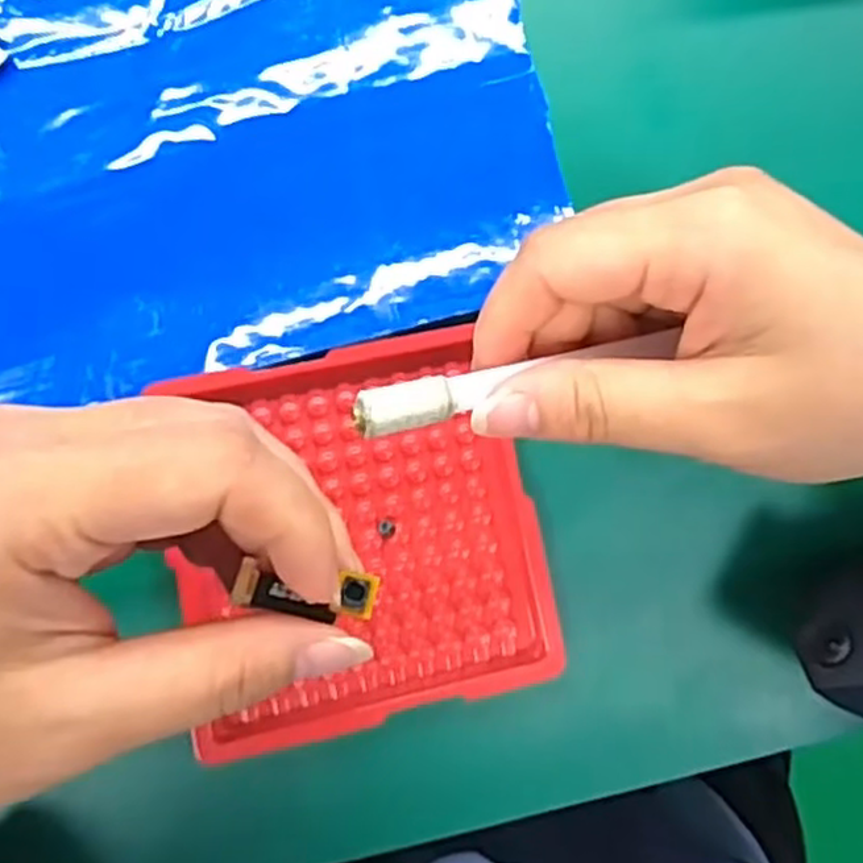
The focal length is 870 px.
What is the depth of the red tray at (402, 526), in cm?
24.2
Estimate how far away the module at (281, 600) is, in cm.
17.9
